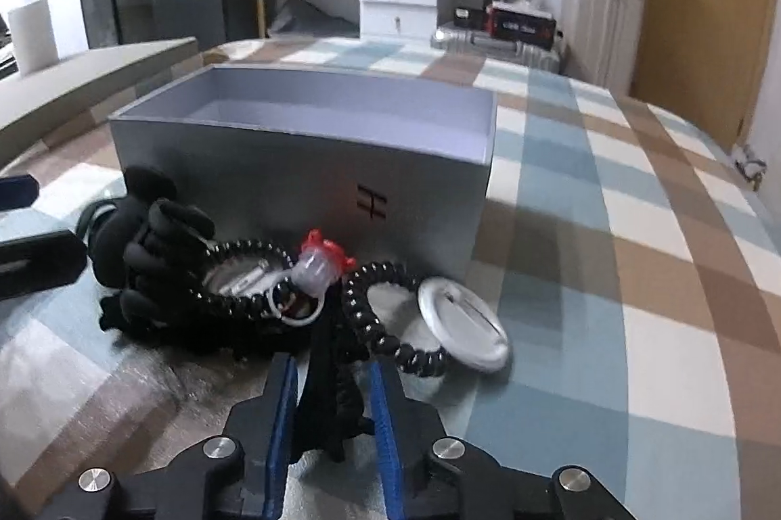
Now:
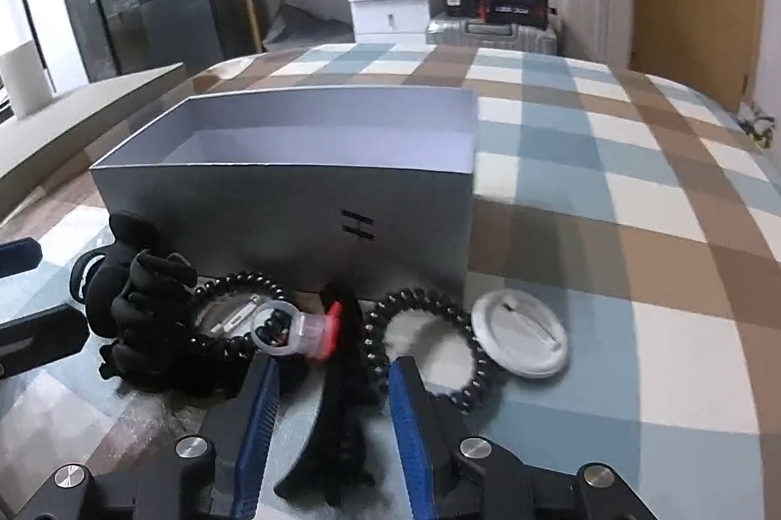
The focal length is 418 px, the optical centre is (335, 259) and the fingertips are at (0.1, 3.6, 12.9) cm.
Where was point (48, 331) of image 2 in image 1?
[44, 256]
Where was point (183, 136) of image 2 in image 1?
[203, 102]
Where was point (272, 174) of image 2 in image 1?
[294, 143]
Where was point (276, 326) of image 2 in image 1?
[285, 290]
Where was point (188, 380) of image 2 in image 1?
[191, 337]
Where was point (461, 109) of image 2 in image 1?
[478, 106]
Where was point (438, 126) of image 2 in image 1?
[455, 119]
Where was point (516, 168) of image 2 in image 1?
[519, 173]
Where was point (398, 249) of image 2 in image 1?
[409, 230]
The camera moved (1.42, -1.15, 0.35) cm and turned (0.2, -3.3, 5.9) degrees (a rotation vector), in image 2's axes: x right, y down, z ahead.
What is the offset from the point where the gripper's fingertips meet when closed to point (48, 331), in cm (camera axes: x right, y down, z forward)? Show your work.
Match in image 1: (44, 256)
Lens distortion: too large to triangulate
Depth: about 11.7 cm
Right of the camera: about -9.9 cm
Down from the camera: about 2.4 cm
From the fingertips = (right, down, depth) - fingertips = (-9.9, 2.4, 11.7) - (0.1, 3.6, 12.9) = (-10.0, -1.2, -1.2) cm
Is that point where the fingertips would close? no
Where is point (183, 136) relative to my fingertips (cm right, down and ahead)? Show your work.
Match in image 1: (203, 102)
Lens distortion: too large to triangulate
Depth: about 25.1 cm
Right of the camera: about -9.9 cm
Down from the camera: about -8.0 cm
From the fingertips = (right, down, depth) - fingertips = (-9.9, -8.0, 25.1) - (0.1, 3.6, 12.9) = (-10.0, -11.6, 12.2) cm
Is that point where the fingertips would close? no
